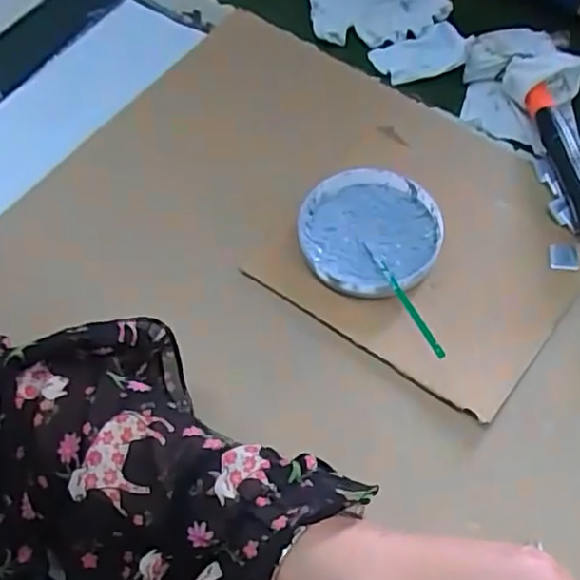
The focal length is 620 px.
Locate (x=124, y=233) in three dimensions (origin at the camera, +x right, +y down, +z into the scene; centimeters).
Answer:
(-18.3, -5.7, 75.6)

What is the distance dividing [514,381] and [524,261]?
0.096 metres

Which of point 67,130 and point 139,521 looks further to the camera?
point 67,130

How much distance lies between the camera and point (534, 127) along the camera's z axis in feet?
1.735

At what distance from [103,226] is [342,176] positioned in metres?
0.366

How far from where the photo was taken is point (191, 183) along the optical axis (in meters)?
0.695

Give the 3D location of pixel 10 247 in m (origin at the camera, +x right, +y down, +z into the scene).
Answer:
(-0.311, -0.040, 0.769)

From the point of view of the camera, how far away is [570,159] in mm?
459

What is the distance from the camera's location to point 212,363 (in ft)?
1.553

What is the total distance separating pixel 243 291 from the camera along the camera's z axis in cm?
45.8

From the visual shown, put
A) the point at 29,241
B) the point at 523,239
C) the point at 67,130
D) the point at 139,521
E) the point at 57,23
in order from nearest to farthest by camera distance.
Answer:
the point at 139,521
the point at 523,239
the point at 67,130
the point at 57,23
the point at 29,241

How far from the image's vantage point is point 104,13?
616 millimetres

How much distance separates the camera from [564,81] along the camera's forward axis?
0.529 metres

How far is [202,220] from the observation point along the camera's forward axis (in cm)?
73.7

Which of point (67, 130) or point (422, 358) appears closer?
point (422, 358)

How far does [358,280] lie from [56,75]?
330mm

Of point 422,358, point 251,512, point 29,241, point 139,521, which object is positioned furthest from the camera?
point 29,241

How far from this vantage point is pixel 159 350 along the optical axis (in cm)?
37.0

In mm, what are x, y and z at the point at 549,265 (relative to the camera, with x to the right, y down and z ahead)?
(187, -16, 436)

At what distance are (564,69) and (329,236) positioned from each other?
25.1 cm

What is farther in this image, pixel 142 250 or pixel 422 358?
pixel 142 250

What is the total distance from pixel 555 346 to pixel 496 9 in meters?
0.359

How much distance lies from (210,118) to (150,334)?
0.311 m
